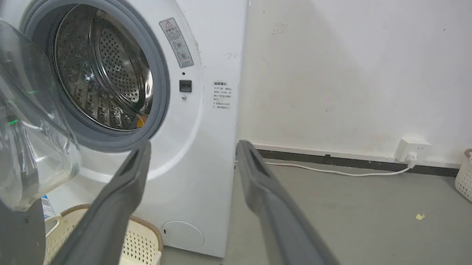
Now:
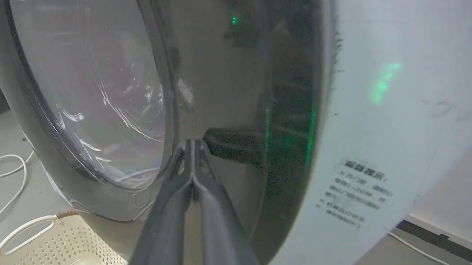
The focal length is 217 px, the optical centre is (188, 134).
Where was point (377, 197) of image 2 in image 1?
[228, 92]
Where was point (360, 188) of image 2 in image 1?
[222, 91]
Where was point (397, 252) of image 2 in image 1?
[306, 175]
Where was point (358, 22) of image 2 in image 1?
[199, 36]
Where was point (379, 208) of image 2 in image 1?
[231, 96]
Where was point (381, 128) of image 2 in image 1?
[217, 66]
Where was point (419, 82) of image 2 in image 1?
[220, 49]
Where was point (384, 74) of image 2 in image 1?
[211, 50]
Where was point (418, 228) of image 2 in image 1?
[313, 156]
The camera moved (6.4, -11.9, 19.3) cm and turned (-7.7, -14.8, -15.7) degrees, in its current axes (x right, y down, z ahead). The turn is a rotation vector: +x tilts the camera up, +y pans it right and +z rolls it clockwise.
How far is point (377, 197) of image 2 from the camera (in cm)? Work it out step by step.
Match in image 1: (228, 92)
Lens distortion: too large to triangulate
Depth ≈ 12.3 cm
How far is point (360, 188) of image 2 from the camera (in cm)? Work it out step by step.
Match in image 1: (222, 91)
Lens distortion: too large to triangulate
Depth ≈ 12.7 cm
